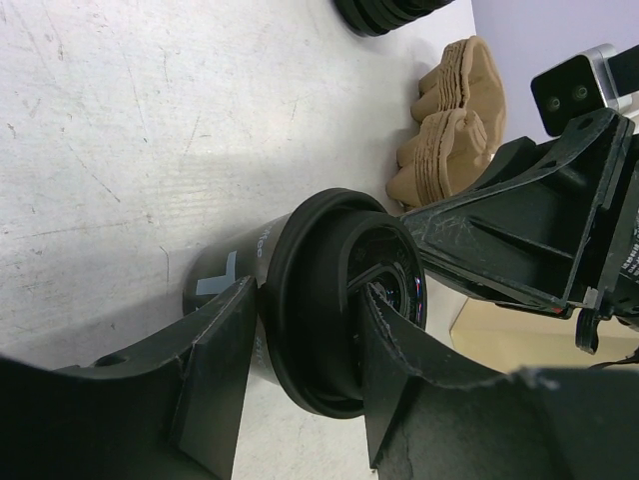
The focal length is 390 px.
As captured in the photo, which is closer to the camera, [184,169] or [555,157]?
[555,157]

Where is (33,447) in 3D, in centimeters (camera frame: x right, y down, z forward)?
(-2.9, 2.1, 4.0)

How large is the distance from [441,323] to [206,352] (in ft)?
1.255

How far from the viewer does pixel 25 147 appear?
0.157m

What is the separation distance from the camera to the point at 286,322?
135 millimetres

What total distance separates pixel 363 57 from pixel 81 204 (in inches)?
10.72

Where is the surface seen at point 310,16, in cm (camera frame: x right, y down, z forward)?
(-0.5, -17.3, 29.6)

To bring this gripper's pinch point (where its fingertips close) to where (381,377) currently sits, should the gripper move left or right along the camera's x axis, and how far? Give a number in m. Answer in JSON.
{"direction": "right", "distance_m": 0.018}

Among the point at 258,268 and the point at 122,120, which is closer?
the point at 258,268

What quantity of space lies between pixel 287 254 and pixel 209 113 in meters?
0.127

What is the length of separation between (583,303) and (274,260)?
144 mm

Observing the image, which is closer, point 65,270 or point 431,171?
point 65,270

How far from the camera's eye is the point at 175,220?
204 mm

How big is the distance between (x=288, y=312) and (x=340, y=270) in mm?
24

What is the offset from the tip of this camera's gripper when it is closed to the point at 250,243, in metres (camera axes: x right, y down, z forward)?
(-0.024, -0.018, 0.023)

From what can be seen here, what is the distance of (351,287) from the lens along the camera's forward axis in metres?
0.140

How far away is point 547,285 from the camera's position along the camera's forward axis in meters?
0.181

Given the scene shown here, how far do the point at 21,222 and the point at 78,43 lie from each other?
8.4 cm

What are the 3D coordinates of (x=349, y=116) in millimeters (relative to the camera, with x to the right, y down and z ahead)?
(27, -106, 326)

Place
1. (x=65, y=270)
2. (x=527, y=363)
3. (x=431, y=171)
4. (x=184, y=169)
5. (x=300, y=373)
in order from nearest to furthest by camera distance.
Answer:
(x=300, y=373) < (x=65, y=270) < (x=184, y=169) < (x=431, y=171) < (x=527, y=363)

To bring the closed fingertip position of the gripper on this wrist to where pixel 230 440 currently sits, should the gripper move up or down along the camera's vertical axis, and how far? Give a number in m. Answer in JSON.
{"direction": "down", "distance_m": 0.038}

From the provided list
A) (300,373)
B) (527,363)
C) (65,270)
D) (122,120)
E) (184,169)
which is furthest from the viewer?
(527,363)

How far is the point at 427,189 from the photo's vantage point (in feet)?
1.022

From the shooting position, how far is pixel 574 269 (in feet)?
0.574

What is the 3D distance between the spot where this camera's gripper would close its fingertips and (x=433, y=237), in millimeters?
66

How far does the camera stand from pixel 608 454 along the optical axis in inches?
1.13

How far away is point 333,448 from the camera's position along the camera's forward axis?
11.13 inches
